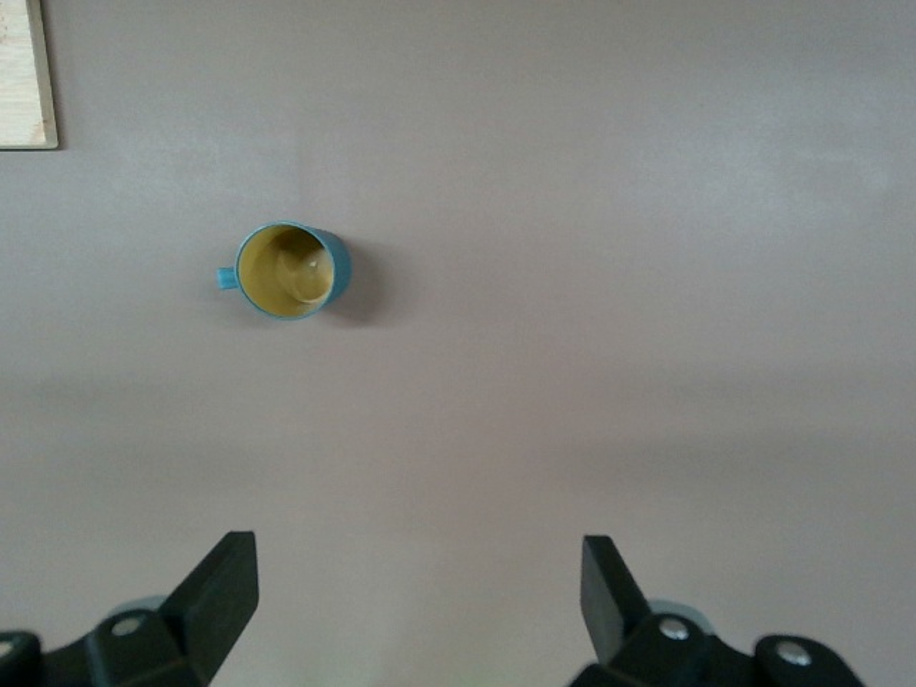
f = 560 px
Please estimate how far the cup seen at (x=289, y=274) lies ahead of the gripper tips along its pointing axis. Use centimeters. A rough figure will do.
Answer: ~40 cm
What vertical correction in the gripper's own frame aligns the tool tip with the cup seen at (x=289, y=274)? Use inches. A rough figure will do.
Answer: up: 3 in
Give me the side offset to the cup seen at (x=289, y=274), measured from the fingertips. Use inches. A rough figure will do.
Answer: left: 6 in
